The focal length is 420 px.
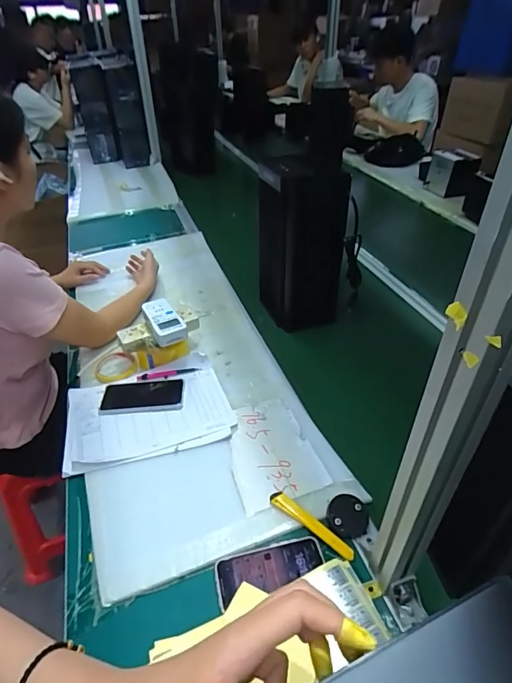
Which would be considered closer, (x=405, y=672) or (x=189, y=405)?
(x=405, y=672)

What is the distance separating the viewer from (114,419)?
2.626ft

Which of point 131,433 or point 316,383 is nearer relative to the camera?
point 131,433

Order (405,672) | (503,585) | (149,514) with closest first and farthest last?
(405,672)
(503,585)
(149,514)

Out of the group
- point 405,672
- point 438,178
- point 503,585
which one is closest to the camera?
point 405,672

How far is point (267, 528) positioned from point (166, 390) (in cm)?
42.4

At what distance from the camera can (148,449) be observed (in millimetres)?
742

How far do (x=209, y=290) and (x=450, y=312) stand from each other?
3.007 feet

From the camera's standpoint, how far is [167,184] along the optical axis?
6.460ft

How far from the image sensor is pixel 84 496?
67.8 centimetres

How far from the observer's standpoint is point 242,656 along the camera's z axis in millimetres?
215

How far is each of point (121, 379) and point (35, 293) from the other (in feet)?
0.769

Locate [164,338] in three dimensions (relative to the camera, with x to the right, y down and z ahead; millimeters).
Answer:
(-179, -6, 826)

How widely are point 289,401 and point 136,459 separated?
0.978 feet

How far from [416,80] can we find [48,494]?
241.5cm

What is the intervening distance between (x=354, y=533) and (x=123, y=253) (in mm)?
1056

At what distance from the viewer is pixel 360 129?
7.841 ft

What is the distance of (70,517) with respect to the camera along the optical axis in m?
0.664

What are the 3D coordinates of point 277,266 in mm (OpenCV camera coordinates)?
(58, -204, 1163)

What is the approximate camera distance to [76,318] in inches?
35.08

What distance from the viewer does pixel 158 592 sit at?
56.6 cm

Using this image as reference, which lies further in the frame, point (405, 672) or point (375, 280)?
point (375, 280)

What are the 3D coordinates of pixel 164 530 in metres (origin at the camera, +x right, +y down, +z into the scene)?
(-0.138, 0.284, 0.635)
